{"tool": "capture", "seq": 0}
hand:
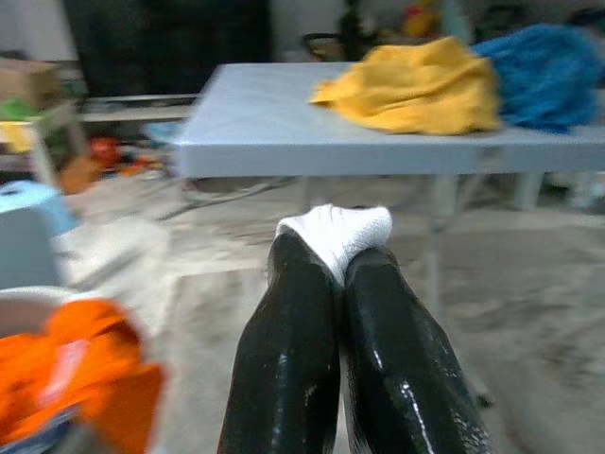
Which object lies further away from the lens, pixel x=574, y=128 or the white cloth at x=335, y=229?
pixel x=574, y=128

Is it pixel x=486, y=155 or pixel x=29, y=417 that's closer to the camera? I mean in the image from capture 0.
pixel x=29, y=417

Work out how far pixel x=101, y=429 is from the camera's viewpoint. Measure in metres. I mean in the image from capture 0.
0.333

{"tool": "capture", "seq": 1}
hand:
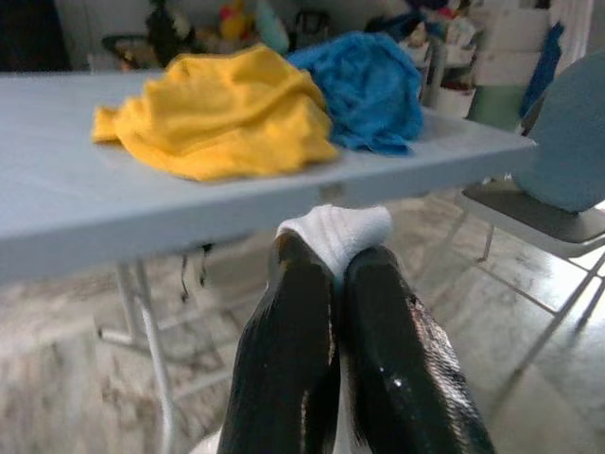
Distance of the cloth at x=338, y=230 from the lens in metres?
0.085

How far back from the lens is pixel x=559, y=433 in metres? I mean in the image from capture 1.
0.949

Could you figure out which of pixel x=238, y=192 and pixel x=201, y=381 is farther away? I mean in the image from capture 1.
pixel x=201, y=381

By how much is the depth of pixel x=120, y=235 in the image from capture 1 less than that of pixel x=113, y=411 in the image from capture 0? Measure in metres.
0.051

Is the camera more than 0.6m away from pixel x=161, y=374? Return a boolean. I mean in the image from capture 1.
True

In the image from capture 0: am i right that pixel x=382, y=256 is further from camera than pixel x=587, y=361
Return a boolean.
False

